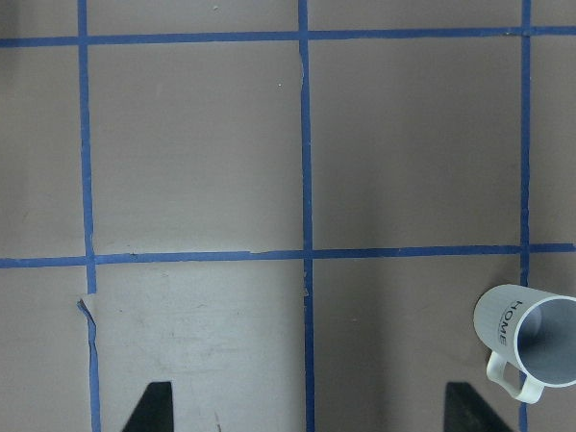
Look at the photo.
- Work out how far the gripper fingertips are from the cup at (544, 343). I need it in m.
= 0.415
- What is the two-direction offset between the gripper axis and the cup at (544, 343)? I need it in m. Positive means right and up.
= [0.272, -0.093]
